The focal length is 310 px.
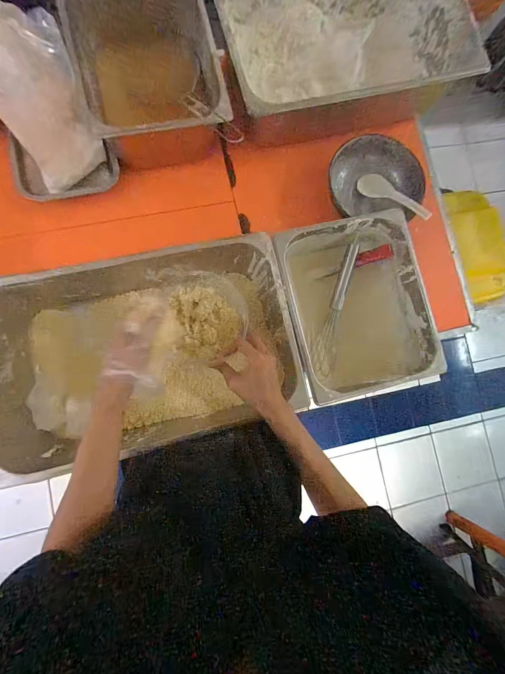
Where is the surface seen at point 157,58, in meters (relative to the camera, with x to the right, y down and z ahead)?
(-0.202, -0.589, 0.649)

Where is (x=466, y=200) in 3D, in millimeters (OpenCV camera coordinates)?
(755, -480, 1081)

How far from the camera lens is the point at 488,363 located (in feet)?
5.757

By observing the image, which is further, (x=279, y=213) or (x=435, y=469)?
(x=435, y=469)

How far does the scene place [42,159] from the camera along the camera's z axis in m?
0.604

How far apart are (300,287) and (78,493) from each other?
52.2 centimetres

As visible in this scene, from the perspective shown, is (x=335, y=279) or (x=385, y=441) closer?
(x=335, y=279)

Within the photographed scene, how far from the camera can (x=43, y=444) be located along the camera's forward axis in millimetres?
556

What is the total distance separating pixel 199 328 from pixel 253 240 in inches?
7.31

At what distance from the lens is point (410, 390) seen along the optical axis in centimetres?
158.4

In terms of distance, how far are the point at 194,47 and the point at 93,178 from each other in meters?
0.348

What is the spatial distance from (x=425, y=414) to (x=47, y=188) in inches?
66.49

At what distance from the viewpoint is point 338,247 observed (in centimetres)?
62.3

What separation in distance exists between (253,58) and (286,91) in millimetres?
108

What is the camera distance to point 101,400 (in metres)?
0.383

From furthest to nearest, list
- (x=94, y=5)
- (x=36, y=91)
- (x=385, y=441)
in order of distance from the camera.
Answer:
(x=385, y=441) > (x=94, y=5) > (x=36, y=91)

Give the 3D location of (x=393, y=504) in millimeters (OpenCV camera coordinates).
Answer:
(850, 1006, 1844)

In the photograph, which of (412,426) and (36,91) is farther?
(412,426)

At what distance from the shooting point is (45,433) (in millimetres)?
571

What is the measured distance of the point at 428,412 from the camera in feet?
4.954

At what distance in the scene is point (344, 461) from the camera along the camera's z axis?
1.599 meters

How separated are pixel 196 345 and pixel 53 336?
0.344m

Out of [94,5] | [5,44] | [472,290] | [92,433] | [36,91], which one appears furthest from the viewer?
[472,290]
